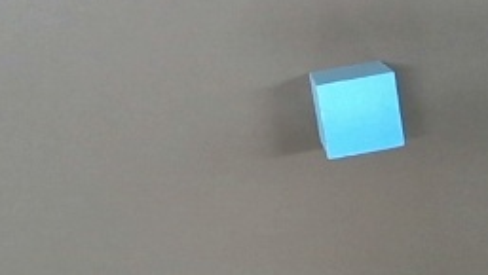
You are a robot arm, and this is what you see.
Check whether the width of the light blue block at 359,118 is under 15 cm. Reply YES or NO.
YES
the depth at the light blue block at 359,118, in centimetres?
Somewhere near 56.2 cm.
